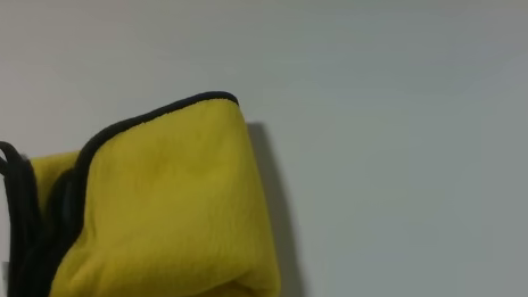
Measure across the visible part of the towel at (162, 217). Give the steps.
Physical size ≈ 15.7 cm
Opposite edges: (10, 253), (263, 194)
Size in the image = √((263 - 10)² + (253 - 194)²) = 260 px
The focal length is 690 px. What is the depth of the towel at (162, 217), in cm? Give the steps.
Depth = focal length × physical size / size in the image = 690 × 15.7 / 260 = 41.7 cm
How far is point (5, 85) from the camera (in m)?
0.56
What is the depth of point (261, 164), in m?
0.51
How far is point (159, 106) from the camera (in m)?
0.55
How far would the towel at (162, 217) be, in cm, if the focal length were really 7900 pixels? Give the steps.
Depth = focal length × physical size / size in the image = 7900 × 15.7 / 260 = 477.0 cm
